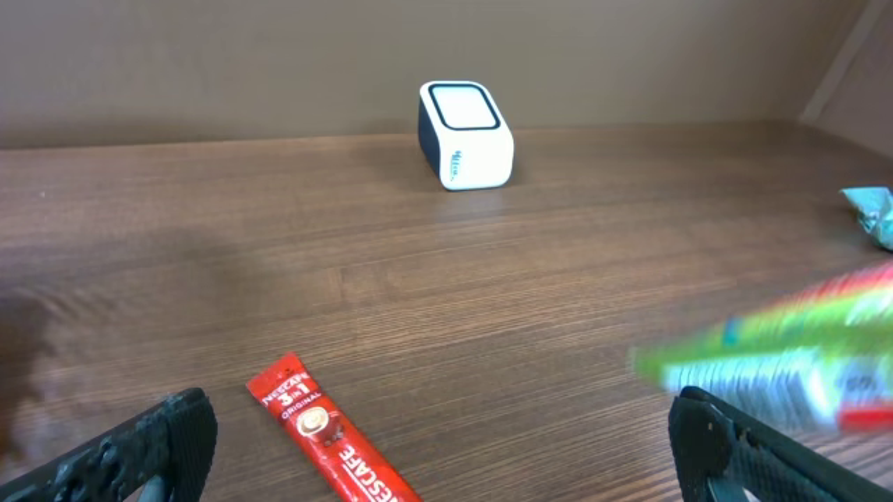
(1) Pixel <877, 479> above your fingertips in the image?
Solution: No
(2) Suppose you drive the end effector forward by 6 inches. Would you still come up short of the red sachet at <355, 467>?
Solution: No
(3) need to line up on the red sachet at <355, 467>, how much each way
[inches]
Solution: 1.9 inches to the left / 5.4 inches down
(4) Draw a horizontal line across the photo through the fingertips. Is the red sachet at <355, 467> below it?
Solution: Yes
